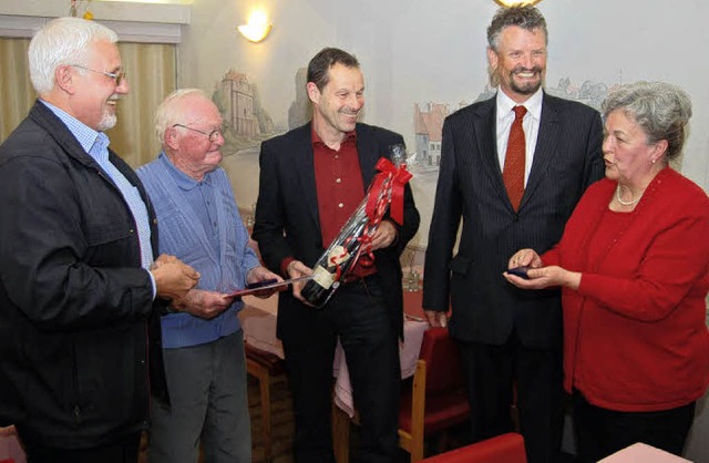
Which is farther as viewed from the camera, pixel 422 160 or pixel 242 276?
pixel 422 160

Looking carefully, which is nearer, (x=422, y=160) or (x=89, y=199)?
(x=89, y=199)

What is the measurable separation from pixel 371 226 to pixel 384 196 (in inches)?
4.7

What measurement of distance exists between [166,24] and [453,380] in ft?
20.1

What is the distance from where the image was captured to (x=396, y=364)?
2.77 m

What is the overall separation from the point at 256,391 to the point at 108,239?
3.07m

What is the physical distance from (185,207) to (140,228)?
0.35 metres

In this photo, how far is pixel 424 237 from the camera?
4816mm

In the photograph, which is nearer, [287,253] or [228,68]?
[287,253]

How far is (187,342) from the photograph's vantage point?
238 centimetres

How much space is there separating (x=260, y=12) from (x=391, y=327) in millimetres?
4633

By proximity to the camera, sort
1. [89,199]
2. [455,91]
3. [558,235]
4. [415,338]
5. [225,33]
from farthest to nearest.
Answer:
[225,33]
[455,91]
[415,338]
[558,235]
[89,199]

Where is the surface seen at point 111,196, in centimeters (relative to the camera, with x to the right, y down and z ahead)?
(-66, -10, 189)

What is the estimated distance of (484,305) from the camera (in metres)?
2.59

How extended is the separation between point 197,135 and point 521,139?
117cm

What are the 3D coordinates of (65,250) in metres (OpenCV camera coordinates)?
(-0.73, 0.05, 1.74)

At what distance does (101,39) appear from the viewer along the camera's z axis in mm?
1949

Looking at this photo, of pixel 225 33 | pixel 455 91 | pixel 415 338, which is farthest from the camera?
pixel 225 33

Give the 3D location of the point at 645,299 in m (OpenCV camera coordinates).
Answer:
(0.88, 0.21, 2.08)

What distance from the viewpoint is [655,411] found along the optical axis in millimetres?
2180

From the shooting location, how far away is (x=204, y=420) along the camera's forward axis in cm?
249

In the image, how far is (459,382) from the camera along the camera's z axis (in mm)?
3354

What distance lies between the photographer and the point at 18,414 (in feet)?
6.03
